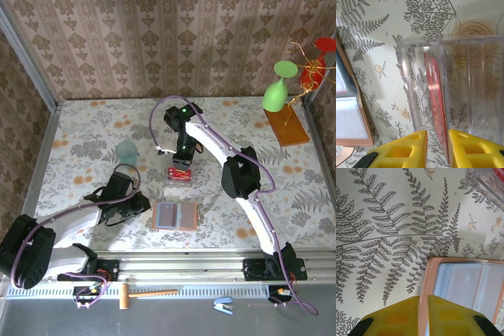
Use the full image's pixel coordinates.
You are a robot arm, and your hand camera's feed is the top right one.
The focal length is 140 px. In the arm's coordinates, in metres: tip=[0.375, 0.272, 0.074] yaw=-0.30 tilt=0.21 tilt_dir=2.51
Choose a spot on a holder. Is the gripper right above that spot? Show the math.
Holder: pixel (341, 104)
Where the gripper would land: (447, 98)
Error right in the image ≈ -0.136 m
Error up in the image ≈ -0.018 m
Image right, in the arm's axes = (cos(yaw), sin(yaw)) = (cos(-0.30), sin(-0.30)) = (0.955, -0.296)
Image up, in the arm's axes = (-sin(yaw), cos(yaw)) = (0.296, 0.955)
Move = error right * image right + error up * image up = -0.136 * (0.955, -0.296) + (-0.018) * (0.296, 0.955) = (-0.135, 0.023) m
New position = tip + move = (0.375, 0.272) + (-0.135, 0.023) = (0.240, 0.295) m
Distance to move = sqrt((-0.135)^2 + 0.023^2) = 0.137 m
Lined up (within 0.02 m)? 0.137 >= 0.02, so no
